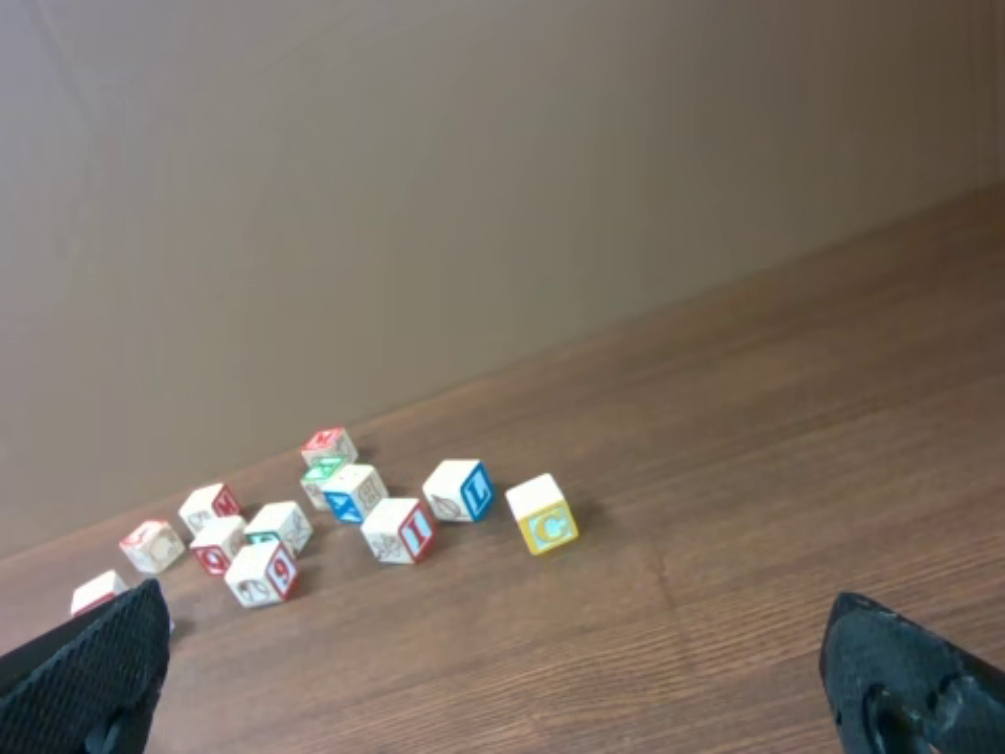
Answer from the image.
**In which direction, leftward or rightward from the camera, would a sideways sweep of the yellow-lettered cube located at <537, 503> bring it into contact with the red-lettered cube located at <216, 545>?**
leftward

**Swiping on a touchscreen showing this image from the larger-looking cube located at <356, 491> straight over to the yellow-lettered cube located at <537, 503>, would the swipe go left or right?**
right

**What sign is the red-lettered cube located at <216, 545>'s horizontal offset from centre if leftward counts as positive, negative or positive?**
positive

